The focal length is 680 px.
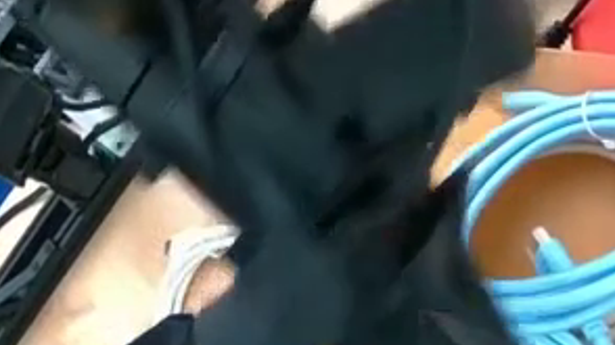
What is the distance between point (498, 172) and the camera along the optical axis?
1.158ft

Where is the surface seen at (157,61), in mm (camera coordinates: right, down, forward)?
(-40, -30, 182)

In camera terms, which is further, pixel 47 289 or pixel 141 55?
pixel 47 289

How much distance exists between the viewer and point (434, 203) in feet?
0.692

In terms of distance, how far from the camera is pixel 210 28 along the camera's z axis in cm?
17.1

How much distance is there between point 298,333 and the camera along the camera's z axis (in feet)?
0.536

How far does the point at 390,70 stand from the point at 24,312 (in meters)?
0.517

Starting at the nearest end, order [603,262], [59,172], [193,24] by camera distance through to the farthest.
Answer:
[193,24]
[603,262]
[59,172]

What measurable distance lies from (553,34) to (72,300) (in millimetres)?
438

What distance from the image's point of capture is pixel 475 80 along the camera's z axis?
0.626 ft

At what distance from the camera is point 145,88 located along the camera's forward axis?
0.194 metres

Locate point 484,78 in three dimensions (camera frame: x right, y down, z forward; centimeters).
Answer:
(4.7, -2.5, 19.0)

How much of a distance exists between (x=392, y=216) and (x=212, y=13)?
0.077m

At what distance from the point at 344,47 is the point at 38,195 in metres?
0.567

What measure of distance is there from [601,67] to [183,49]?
23.9 cm

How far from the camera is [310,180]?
19.6 centimetres

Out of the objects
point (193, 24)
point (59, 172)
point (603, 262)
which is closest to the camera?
point (193, 24)

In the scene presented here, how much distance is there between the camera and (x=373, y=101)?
19.5cm

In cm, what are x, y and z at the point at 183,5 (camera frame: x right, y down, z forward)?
(-2.9, -3.8, 15.8)

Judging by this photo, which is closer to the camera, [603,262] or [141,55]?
[141,55]

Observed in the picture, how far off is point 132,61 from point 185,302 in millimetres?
346

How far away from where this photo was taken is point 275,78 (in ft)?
0.643
